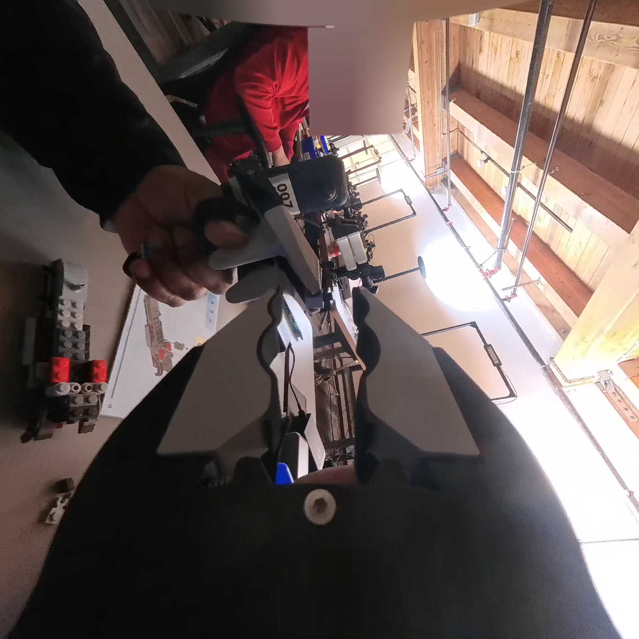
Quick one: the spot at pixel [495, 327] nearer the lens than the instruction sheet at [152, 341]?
No.

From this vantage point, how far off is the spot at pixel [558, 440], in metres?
Approx. 3.06 m.

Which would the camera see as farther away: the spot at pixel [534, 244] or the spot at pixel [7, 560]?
The spot at pixel [534, 244].

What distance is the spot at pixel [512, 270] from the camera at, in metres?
Approx. 4.24 m.

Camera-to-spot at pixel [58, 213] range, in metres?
Approx. 0.23 m.

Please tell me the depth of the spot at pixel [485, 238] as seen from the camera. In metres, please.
Approx. 4.82 m.

